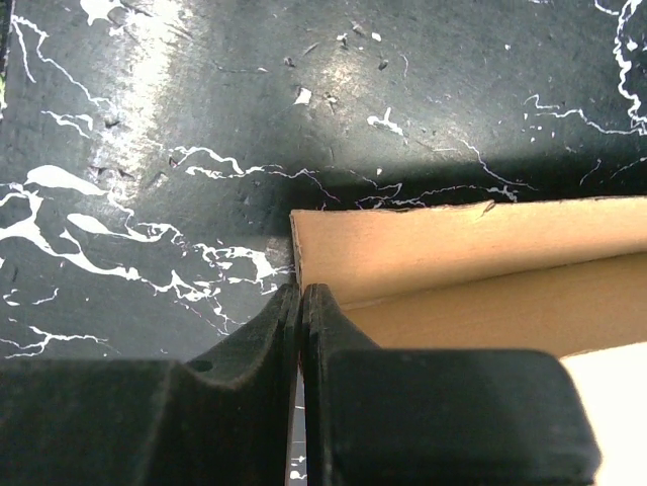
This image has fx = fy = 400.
Looking through the camera, point column 13, row 153 is about 6 inches away.
Point column 459, row 248 sits 7 inches from the camera.
The vector from point column 585, row 449 to point column 239, row 308 has a length of 7 inches.
